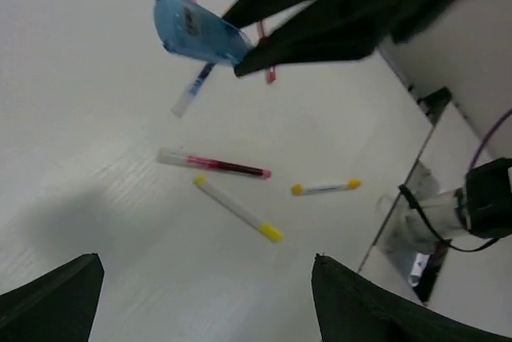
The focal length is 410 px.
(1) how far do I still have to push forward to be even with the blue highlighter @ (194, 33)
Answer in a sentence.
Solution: The forward distance from the fingertips along the tool axis to the blue highlighter @ (194, 33) is 10.9 centimeters.
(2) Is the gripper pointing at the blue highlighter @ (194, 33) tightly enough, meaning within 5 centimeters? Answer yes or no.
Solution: Yes
